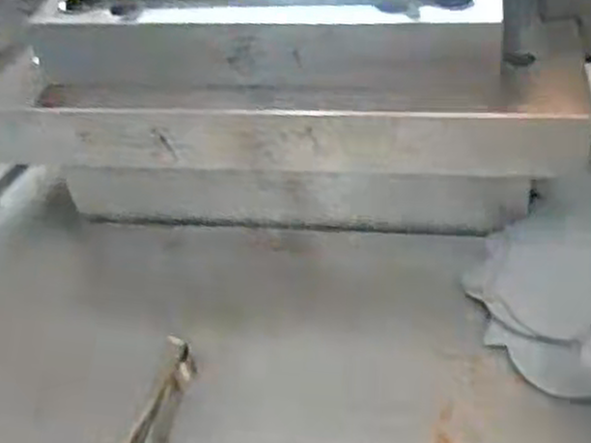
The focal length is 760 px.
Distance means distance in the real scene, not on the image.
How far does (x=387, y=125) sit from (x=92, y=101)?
7.96 inches

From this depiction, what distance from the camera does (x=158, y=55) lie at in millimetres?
505

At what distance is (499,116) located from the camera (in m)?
0.483

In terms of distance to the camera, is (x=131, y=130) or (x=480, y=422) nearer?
(x=480, y=422)

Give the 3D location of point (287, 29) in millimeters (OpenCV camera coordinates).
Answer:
(-4, -120, 477)

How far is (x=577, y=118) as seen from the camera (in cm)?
47.0

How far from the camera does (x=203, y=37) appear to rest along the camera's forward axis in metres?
0.491

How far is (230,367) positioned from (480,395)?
0.166 meters

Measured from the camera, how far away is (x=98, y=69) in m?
0.518

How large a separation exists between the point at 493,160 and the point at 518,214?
0.295ft

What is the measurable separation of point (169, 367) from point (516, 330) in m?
0.230

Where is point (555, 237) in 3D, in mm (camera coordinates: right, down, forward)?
(188, 12, 538)

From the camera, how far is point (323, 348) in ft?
1.733

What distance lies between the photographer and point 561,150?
1.568 ft

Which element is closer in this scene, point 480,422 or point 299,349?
point 480,422

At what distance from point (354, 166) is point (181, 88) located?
126 millimetres

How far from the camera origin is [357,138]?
1.650 feet

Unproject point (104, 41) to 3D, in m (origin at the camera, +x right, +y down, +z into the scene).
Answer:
(-0.123, -0.118, 0.508)

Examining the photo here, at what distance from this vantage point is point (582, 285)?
49.3 cm

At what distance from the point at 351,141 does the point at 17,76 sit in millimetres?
239
